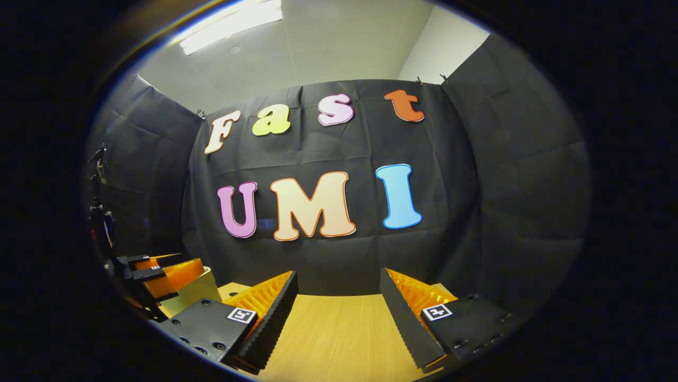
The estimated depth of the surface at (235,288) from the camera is 67.6 centimeters.
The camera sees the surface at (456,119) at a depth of 72.3 centimeters.
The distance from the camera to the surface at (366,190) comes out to 74.6 centimeters.
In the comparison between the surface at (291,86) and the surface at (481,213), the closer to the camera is the surface at (481,213).
